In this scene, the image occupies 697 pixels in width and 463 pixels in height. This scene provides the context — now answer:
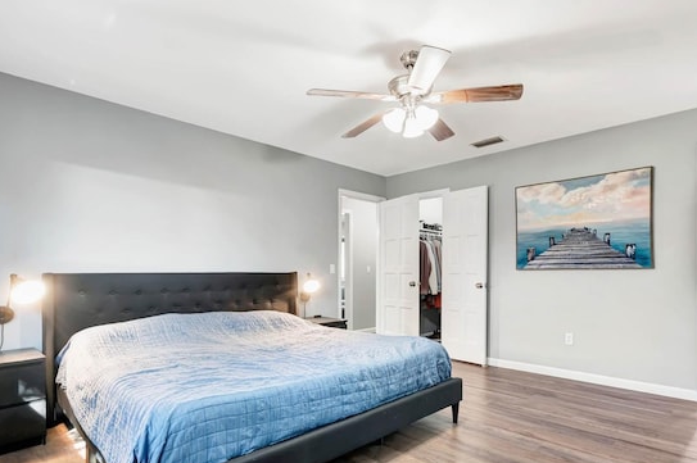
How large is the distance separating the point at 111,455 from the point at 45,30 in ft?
7.83

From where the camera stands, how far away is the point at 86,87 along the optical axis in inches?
127

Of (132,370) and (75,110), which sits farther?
(75,110)

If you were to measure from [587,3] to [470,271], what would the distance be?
3219mm

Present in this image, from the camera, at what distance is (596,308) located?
12.8ft

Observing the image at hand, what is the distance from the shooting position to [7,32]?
2529 mm

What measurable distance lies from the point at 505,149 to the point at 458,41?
2449 mm

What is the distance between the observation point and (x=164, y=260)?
3.68 m

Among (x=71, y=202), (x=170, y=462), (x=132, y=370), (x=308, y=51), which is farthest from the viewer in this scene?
(x=71, y=202)

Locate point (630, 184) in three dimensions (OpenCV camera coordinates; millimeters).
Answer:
(2672, -447, 3749)

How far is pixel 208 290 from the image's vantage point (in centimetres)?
386

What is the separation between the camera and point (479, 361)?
4.68 meters

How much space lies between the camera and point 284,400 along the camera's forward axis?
75.9 inches

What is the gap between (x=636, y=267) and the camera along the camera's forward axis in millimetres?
3685

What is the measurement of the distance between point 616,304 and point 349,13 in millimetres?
3540

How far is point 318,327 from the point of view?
3.77 m

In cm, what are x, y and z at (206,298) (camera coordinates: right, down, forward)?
(-131, 62, 382)

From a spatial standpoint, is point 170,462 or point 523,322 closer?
point 170,462

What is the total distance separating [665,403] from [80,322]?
4.74m

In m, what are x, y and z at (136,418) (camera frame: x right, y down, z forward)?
(-0.86, 0.77, 1.69)

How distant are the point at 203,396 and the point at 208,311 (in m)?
2.18

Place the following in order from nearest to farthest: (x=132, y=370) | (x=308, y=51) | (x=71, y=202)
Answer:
(x=132, y=370) < (x=308, y=51) < (x=71, y=202)

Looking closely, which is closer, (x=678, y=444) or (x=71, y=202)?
(x=678, y=444)
